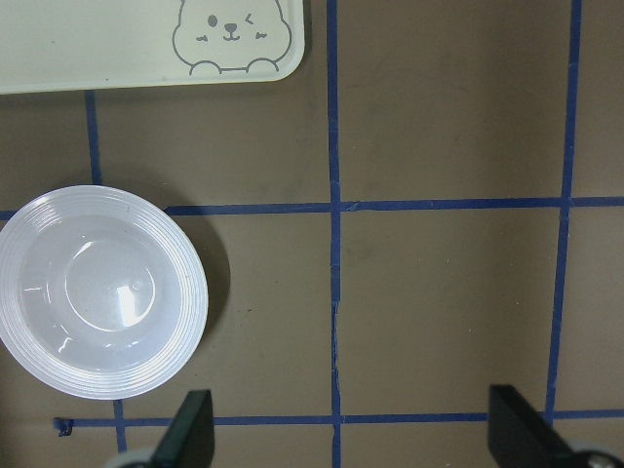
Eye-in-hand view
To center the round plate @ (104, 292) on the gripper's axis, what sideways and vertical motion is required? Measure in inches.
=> left: 9.3; down: 1.6
